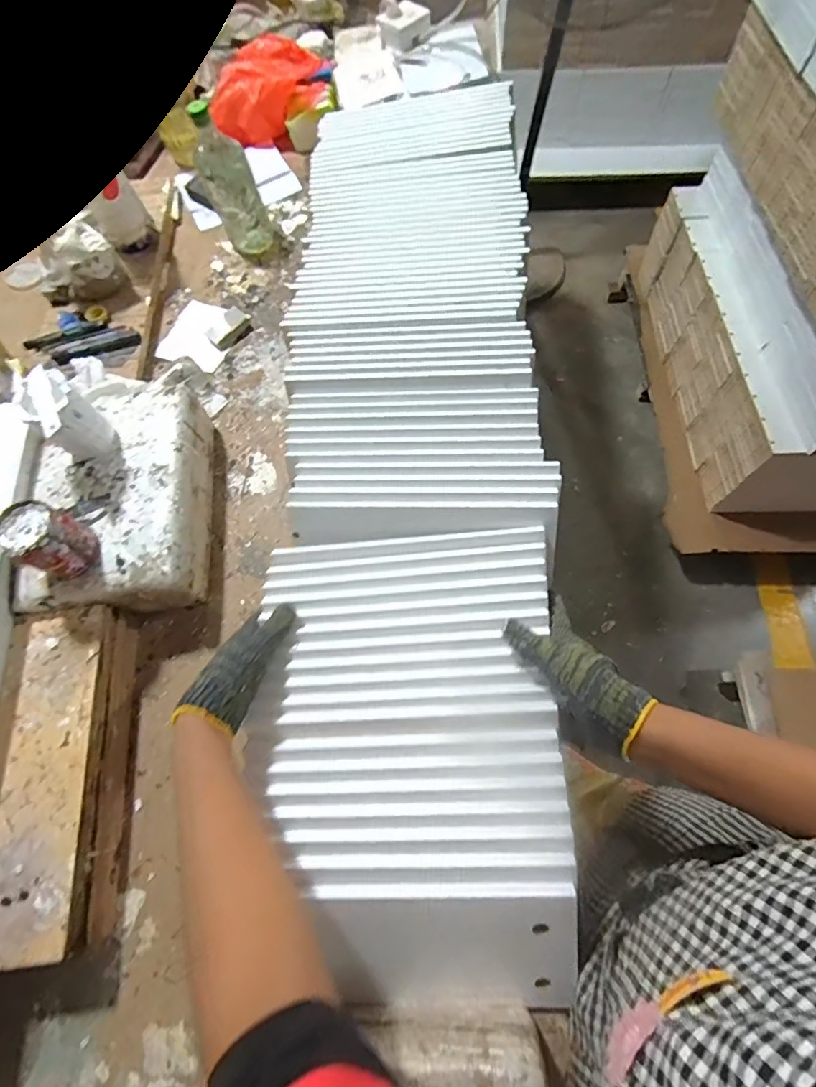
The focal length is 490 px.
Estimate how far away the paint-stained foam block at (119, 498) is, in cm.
63.8
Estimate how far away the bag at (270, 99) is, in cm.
98.6
